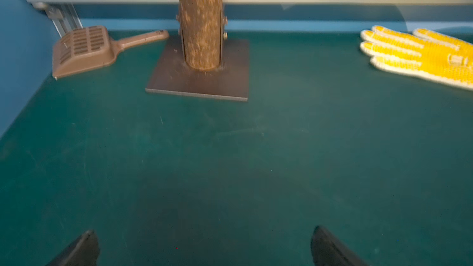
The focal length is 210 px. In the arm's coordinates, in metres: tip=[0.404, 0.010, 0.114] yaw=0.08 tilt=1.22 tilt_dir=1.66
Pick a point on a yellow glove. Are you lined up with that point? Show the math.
Yellow glove: at (434, 57)
Going straight down, the gripper lands at: (207, 265)
Error right in the picture ≈ 0.336 m
Error up in the picture ≈ 0.234 m
Picture right, in the arm's axes = (cos(yaw), sin(yaw)) = (cos(0.08), sin(0.08)) = (0.997, 0.080)
Picture up, in the arm's axes = (-sin(yaw), cos(yaw)) = (-0.080, 0.997)
Move = error right × picture right + error up × picture up = 0.336 × (0.997, 0.080) + 0.234 × (-0.080, 0.997) = (0.316, 0.260) m
Target = tip + move = (0.404, 0.010) + (0.316, 0.260) = (0.720, 0.270) m
Length of the move = √(0.316² + 0.260²) = 0.409 m
Lined up (within 0.02 m)? 0.409 ≥ 0.02, so no
